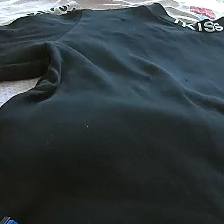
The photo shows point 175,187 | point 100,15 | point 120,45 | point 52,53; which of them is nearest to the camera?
point 175,187

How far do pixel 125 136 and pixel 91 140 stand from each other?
25 mm

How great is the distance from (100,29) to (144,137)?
0.200m

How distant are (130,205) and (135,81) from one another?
0.137m

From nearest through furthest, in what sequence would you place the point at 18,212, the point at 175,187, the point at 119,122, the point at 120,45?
the point at 18,212 < the point at 175,187 < the point at 119,122 < the point at 120,45

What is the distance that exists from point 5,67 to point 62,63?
0.059 meters

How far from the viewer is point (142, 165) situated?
0.170 metres

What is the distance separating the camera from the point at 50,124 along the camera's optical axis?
0.578 ft

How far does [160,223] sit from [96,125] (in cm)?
8.1

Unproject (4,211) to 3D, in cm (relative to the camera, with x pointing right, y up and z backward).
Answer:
(-6.6, -5.8, -13.7)

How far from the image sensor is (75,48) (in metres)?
0.279

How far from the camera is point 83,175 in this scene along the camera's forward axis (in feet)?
0.521

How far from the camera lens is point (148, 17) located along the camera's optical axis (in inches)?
15.04

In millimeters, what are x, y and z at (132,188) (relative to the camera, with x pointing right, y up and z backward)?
(13, -49, -159)

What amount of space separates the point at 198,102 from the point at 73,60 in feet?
0.416

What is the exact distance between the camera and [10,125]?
16.8cm

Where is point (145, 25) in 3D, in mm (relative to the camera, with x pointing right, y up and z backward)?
(48, 128, -363)

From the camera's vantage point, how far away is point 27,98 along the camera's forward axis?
0.640ft

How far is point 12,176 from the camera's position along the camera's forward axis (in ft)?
0.487

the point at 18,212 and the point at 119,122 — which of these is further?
the point at 119,122

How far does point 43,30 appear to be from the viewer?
31.4cm

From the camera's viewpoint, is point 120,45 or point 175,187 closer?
point 175,187

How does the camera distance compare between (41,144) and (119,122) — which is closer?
(41,144)
